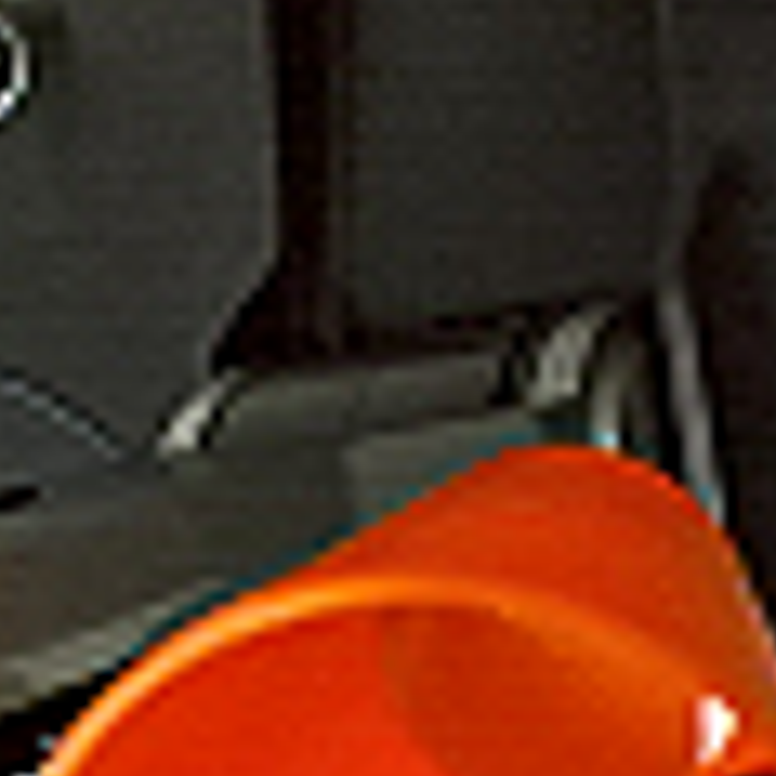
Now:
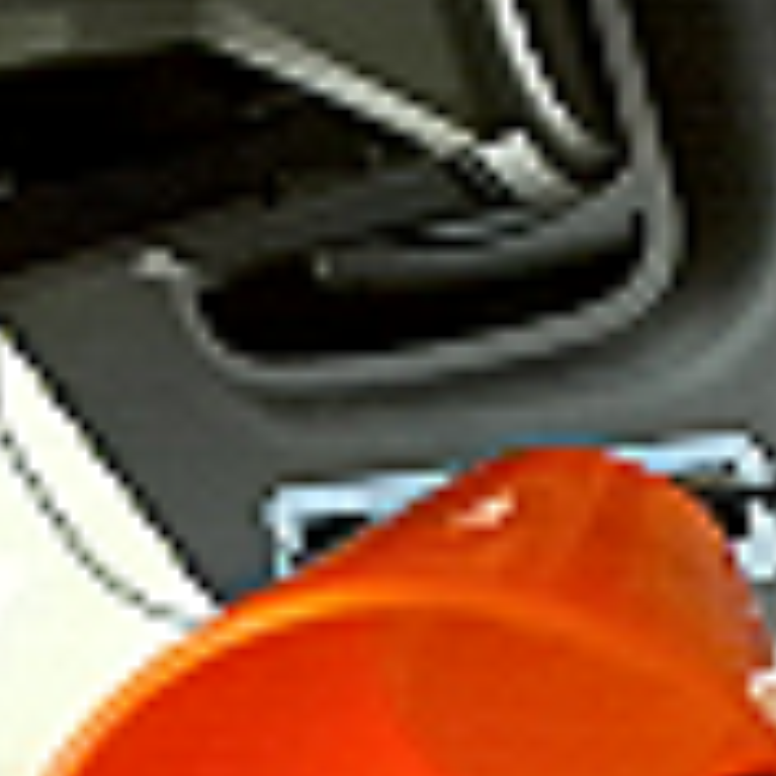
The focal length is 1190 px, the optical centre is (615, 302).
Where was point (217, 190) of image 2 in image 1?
hidden
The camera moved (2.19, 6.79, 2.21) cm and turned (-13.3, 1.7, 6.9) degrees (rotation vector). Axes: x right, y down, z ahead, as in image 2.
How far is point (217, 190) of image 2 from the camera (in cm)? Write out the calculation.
Same point in image 1: hidden, so can't triangulate
Estimated depth ≈ 28.6 cm
